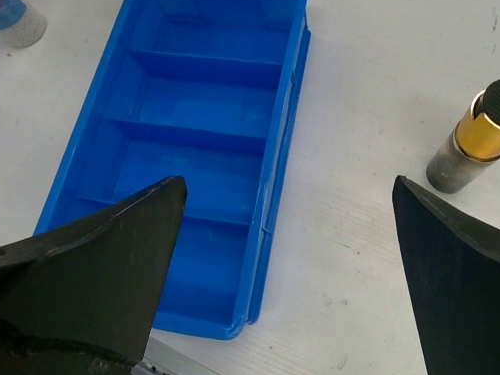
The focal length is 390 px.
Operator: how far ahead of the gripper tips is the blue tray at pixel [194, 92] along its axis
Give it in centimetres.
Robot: 25.7
